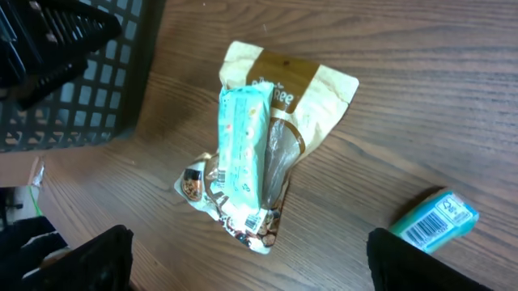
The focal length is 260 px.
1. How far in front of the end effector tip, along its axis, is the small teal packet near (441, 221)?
~0.072 meters
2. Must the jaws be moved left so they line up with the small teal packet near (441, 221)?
no
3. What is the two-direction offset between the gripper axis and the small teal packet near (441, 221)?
0.129 meters to the right, then 0.054 meters down
